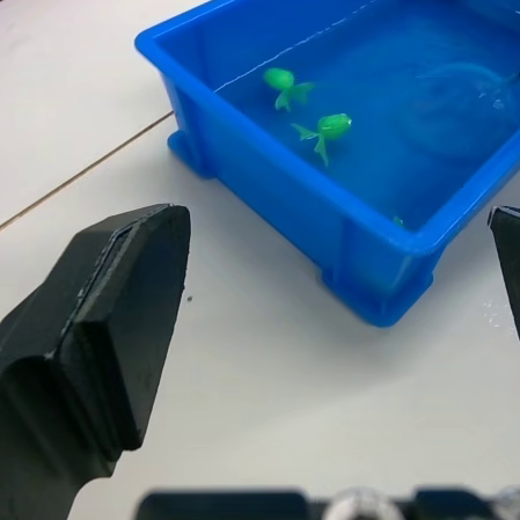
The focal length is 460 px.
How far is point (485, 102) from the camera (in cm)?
30.6
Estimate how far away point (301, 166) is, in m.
0.195
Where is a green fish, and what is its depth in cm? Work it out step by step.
Location: (280, 80)
Edge pixels: (266, 82), (306, 101)
Apparent span = √((306 - 266)² + (101 - 82)²) = 44 px
Physical span ≈ 2.9 cm
Distance = focal length × physical span / apparent span = 460 × 2.9 / 44 = 30.3 cm
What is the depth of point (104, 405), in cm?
6.3
